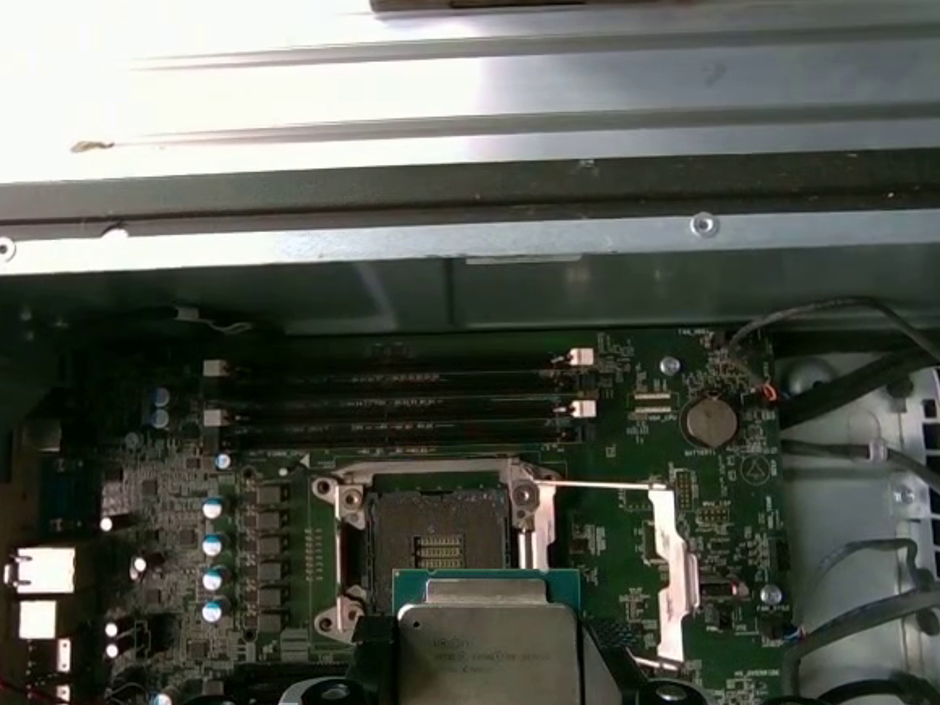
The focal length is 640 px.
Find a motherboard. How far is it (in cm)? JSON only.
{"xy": [284, 474], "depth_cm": 26.9}
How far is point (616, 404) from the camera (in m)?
0.27
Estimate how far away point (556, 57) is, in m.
0.30
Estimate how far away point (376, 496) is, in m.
0.27
